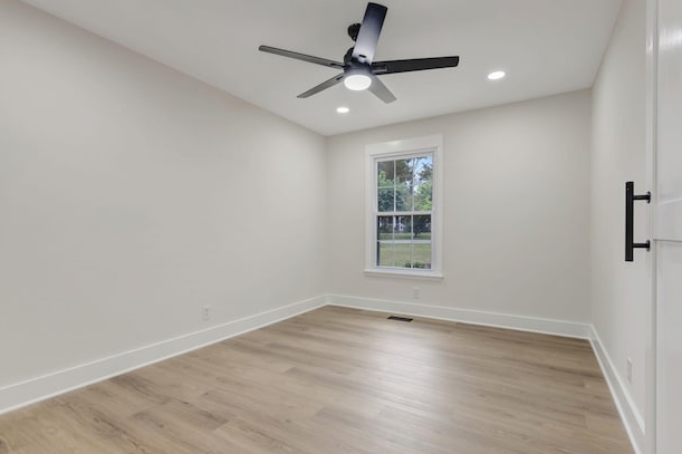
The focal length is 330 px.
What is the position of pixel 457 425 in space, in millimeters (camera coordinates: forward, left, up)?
(1901, -676, -1158)

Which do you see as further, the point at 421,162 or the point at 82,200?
the point at 421,162

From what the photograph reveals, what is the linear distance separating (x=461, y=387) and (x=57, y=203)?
3.17m

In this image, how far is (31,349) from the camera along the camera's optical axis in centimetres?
220

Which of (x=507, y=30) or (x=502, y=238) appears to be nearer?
(x=507, y=30)

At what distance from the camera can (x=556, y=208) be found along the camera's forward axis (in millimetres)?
3607

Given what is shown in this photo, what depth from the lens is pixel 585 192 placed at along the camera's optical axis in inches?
137

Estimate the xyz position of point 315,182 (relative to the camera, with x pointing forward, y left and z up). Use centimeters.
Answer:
(493, 39, 67)

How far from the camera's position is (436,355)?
2980 millimetres

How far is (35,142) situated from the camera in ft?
7.31

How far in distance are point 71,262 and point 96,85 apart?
4.47 ft

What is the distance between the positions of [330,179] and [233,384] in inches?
133

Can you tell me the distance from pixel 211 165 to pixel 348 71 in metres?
1.83

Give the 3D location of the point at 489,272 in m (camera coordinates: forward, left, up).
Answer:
(3.95, -1.79, -0.55)

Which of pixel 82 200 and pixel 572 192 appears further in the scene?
pixel 572 192

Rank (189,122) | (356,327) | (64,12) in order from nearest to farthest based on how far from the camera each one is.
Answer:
(64,12), (189,122), (356,327)

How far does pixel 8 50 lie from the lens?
2.12m

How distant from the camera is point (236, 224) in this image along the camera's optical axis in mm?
3672

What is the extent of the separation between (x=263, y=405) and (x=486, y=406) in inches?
56.7

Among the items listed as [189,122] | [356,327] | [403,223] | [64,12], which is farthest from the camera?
[403,223]

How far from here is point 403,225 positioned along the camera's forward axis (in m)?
4.64

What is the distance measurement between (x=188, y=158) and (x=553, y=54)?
3.38 m

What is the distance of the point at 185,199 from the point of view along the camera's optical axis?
10.4ft
